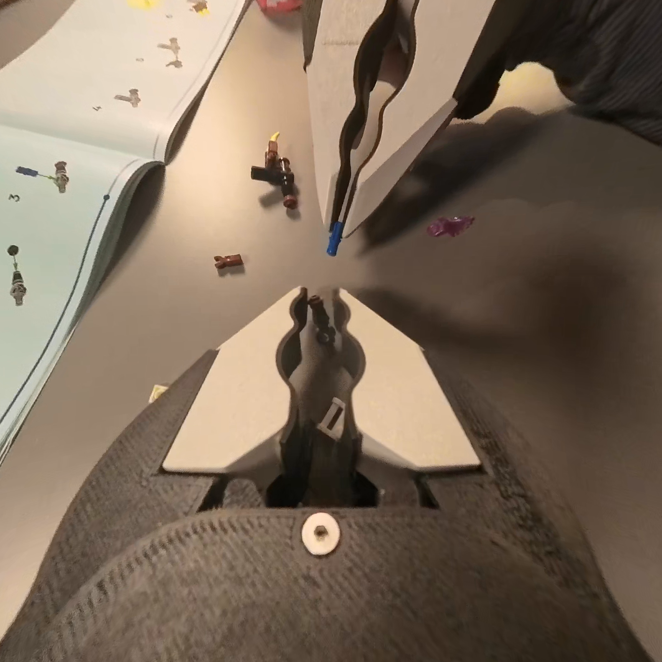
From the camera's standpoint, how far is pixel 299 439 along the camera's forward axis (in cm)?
14.0

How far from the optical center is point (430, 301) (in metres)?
0.17

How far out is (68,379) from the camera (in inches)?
5.60

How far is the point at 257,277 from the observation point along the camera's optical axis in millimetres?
164

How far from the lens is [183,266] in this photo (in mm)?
164

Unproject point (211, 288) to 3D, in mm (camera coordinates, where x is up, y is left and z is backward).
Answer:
(23, 63, -161)

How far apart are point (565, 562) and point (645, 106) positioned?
11.36 inches

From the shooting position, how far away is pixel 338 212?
0.459 feet

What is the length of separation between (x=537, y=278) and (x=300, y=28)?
25.3cm

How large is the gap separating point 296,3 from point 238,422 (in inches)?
12.64

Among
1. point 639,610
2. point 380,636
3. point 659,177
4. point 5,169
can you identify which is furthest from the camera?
point 659,177

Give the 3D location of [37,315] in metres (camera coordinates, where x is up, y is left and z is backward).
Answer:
(0.008, 0.144, -0.149)

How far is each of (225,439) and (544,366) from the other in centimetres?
15.8

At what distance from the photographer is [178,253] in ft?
0.55

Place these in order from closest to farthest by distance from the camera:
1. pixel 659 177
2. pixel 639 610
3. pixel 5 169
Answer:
pixel 639 610
pixel 5 169
pixel 659 177

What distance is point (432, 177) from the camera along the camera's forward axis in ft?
0.63

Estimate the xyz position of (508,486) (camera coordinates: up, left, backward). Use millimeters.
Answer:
(-30, -35, -62)

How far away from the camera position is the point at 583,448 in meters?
0.15

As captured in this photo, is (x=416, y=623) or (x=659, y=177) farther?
(x=659, y=177)

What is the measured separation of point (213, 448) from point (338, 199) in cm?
11.0

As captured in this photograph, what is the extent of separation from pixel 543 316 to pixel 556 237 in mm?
54

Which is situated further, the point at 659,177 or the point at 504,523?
the point at 659,177

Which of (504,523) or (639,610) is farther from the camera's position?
(639,610)
